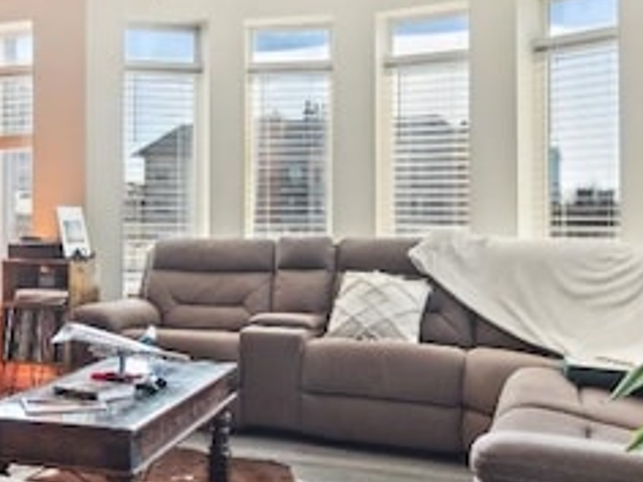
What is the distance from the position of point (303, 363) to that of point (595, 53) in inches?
97.2

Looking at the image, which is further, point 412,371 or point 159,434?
point 412,371

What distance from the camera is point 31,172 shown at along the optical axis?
5.14m

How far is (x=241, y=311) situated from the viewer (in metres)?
4.93

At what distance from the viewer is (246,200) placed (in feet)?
17.9

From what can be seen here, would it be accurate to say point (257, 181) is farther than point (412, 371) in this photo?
Yes

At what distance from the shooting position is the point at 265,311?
4.96 m

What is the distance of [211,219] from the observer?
213 inches

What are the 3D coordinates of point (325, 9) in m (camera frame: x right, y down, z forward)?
(-0.01, -1.56, 5.37)

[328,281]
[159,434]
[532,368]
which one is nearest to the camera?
[159,434]

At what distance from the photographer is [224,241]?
16.9 feet

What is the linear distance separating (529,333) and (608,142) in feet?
4.08

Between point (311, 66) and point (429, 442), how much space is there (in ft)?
8.64

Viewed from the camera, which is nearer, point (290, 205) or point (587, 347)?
point (587, 347)

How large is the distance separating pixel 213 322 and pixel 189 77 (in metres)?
1.77

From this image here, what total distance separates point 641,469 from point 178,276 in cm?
347

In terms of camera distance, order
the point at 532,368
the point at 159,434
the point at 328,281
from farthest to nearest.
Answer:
the point at 328,281 > the point at 532,368 > the point at 159,434

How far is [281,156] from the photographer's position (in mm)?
5487

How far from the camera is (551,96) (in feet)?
16.7

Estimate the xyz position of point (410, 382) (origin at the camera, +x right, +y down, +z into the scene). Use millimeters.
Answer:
(397, 701, 4126)

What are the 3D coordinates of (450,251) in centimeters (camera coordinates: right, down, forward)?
(69, 6, 479)

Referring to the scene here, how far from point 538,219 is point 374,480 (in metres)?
2.14

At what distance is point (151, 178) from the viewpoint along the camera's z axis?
5326 mm
